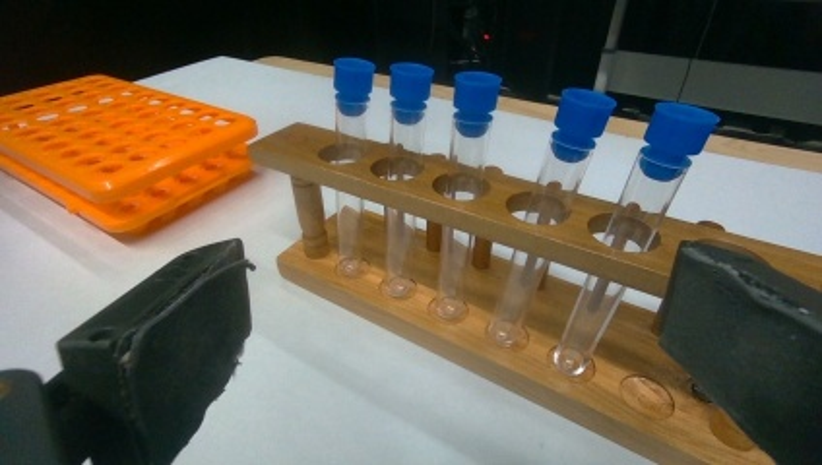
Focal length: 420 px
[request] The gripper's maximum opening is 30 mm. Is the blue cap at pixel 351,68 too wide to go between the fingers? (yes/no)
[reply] no
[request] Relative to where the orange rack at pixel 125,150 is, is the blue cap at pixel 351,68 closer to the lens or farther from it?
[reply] closer
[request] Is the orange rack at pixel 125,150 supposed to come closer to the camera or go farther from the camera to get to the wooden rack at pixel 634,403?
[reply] closer
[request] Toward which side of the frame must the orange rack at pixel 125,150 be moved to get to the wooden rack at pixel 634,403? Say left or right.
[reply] right
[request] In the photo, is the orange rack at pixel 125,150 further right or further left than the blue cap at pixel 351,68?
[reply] left
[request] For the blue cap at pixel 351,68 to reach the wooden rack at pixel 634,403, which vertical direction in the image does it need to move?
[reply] down
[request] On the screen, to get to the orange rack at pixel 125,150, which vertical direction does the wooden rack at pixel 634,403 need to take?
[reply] up
